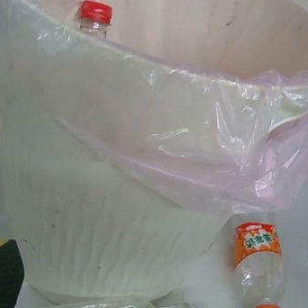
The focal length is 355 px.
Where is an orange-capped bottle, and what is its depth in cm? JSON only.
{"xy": [257, 268], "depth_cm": 39.2}
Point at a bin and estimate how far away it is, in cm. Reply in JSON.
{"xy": [126, 206], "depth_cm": 23.1}
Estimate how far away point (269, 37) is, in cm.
35.6
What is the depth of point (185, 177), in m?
0.209
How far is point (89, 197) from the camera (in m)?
0.231
